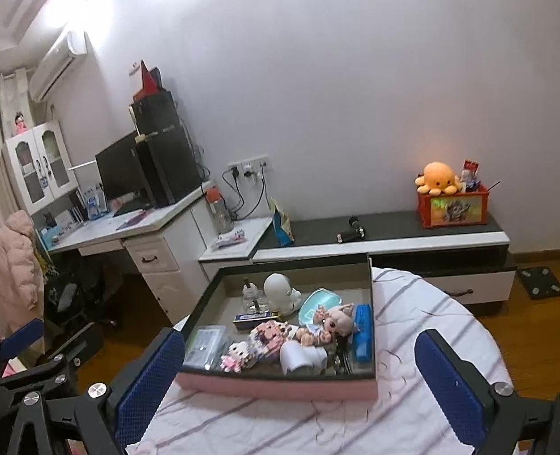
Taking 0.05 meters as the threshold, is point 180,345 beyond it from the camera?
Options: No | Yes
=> Yes
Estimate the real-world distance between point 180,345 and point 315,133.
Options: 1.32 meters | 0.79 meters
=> 1.32 meters
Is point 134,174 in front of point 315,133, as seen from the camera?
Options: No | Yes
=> No
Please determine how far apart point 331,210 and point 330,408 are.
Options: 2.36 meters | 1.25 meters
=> 1.25 meters
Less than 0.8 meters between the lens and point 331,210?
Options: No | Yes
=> No
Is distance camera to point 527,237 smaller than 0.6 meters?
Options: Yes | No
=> No
